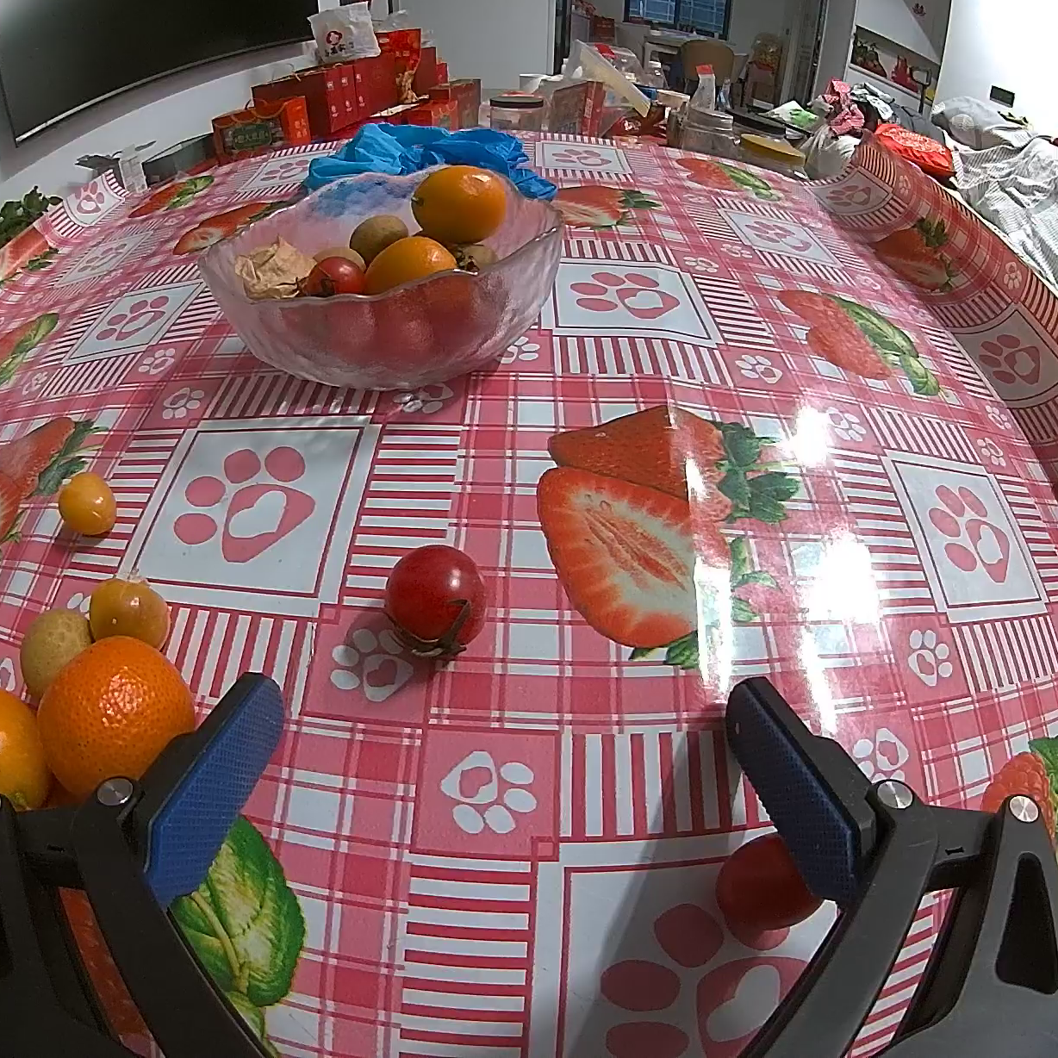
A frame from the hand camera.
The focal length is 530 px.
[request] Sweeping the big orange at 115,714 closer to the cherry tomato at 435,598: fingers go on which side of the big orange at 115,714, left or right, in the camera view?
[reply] Left.
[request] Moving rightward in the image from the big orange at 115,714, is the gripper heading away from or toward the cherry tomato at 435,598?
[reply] Toward.
